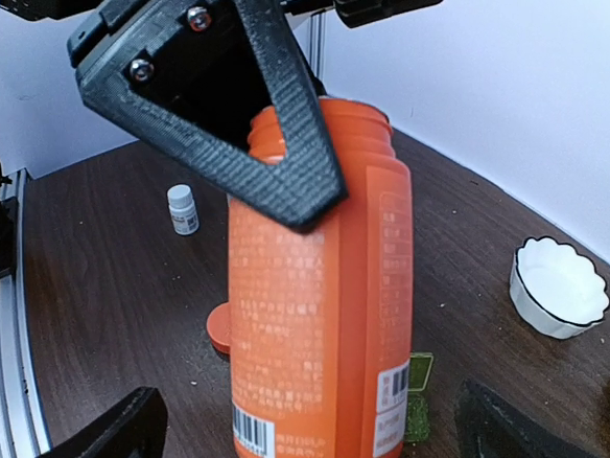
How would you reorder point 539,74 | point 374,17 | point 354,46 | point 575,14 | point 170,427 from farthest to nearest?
point 354,46 → point 539,74 → point 575,14 → point 170,427 → point 374,17

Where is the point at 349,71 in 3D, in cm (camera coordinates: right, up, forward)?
(10.6, 37.3, 78.1)

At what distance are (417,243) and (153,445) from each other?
15.88 inches

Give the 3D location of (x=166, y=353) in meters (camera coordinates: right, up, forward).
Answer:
(-0.133, -0.121, 0.310)

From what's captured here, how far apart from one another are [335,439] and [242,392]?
0.03m

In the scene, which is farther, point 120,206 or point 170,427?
point 120,206

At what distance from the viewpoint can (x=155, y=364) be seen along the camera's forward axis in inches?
11.85

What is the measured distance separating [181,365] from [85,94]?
0.923 ft

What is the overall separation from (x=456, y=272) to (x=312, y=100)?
1.249ft

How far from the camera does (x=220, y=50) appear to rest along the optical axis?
9.3 centimetres

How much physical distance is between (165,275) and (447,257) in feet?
1.12

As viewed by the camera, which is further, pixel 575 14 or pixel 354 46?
pixel 354 46

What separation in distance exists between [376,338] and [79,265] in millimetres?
431

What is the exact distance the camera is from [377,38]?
673 mm

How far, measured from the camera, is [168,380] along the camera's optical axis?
29.0cm

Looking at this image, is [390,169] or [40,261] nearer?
[390,169]

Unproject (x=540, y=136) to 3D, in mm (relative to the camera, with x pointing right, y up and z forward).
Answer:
(383, 148, 474)

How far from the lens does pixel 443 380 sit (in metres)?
0.30

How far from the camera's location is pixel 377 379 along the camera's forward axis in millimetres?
79

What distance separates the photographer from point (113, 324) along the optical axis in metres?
0.33

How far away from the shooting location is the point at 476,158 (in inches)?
23.31

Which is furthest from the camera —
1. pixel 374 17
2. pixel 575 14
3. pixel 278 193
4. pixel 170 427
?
pixel 575 14

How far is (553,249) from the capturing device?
381mm
